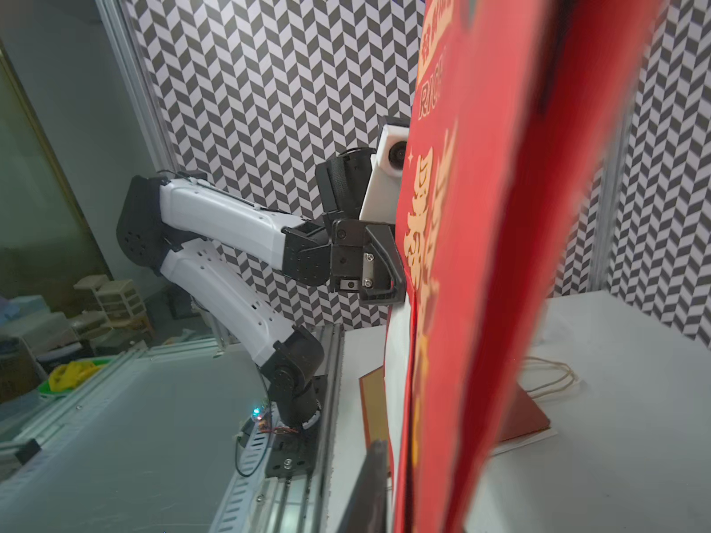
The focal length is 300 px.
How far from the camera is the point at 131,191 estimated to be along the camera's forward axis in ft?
1.351

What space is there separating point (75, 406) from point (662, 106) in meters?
1.303

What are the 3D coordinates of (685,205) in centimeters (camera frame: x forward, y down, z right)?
(51.5, -10.9, 62.2)

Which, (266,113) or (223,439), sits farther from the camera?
(266,113)

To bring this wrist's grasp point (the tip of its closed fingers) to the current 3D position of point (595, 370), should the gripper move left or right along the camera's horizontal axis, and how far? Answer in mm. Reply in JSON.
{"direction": "right", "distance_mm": 407}

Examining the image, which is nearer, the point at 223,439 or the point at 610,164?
the point at 223,439

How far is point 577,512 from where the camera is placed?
0.304 meters

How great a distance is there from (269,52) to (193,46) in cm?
14.3

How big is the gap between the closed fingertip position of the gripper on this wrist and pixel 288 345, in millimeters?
359

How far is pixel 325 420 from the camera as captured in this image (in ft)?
1.563

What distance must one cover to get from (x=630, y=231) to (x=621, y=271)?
3.71 inches

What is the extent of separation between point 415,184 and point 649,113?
757mm

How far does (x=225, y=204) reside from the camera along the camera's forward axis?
1.301 ft

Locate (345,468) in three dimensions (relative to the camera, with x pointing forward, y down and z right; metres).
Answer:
(0.403, 0.261, -0.013)

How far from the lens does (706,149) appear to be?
0.473 m

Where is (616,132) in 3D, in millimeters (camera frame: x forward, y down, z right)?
(647, -287, 598)

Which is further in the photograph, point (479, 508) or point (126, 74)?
point (126, 74)

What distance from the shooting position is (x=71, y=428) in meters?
0.595

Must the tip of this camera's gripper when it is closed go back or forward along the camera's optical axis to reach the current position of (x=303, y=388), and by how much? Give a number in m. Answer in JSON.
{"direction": "forward", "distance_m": 0.352}

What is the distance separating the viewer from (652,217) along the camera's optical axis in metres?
0.582

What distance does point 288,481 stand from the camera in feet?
1.335

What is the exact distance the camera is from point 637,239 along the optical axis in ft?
2.046

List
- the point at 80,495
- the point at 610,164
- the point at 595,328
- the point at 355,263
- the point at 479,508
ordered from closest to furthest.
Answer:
the point at 355,263, the point at 479,508, the point at 80,495, the point at 595,328, the point at 610,164

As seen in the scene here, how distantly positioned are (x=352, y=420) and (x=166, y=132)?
2.154 feet

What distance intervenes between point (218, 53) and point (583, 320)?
91.6 centimetres

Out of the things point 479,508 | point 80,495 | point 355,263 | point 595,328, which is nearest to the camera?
point 355,263

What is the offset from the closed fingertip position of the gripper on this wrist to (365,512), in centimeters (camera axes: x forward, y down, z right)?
(-2.8, -0.4, -1.0)
